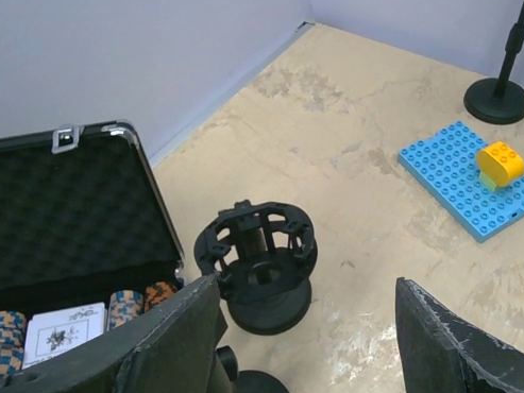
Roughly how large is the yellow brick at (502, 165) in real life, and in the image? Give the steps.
Real size ≈ 5.9 cm
Opposite edges: (484, 148), (515, 178)
Size in pixels = √((515 − 484)² + (178 − 148)²) = 43 px
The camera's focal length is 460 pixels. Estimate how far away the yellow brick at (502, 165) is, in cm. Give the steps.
Depth = focal length × real size / size in pixels = 460 × 5.9 / 43 = 63.1 cm
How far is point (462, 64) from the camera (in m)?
0.892
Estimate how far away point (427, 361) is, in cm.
9.9
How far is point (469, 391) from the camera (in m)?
0.073
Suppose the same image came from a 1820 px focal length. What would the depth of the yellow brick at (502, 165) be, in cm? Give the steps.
Depth = focal length × real size / size in pixels = 1820 × 5.9 / 43 = 249.7 cm
